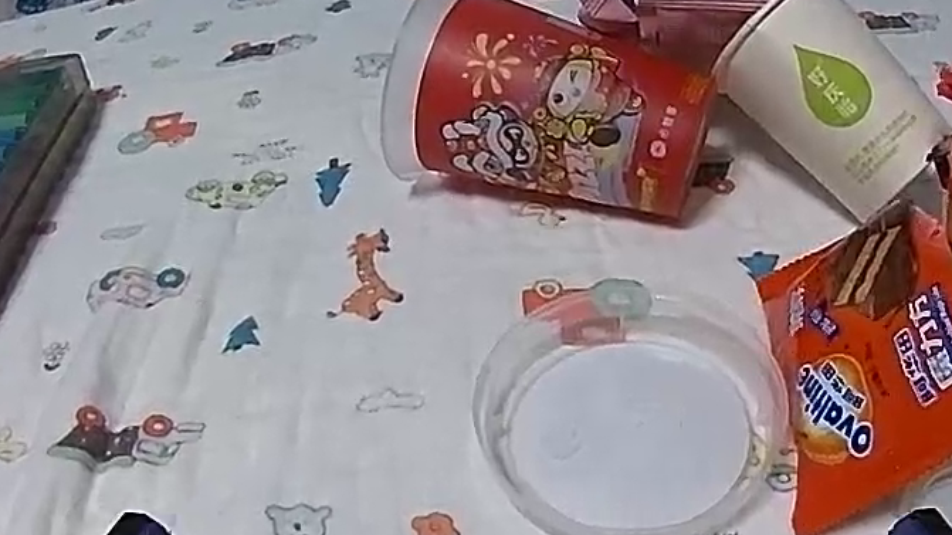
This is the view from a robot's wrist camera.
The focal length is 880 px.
What does the red printed cup at column 505, row 92 measure lengthwise?
A. 0.07 meters
B. 0.04 meters
C. 0.12 meters
D. 0.02 meters
-> C
Can you estimate how wide the red printed cup at column 505, row 92 actually is?
A. 0.07 meters
B. 0.03 meters
-> A
Which is closer: the orange snack wrapper, the white paper cup at column 805, row 67?
A. the white paper cup
B. the orange snack wrapper
-> B
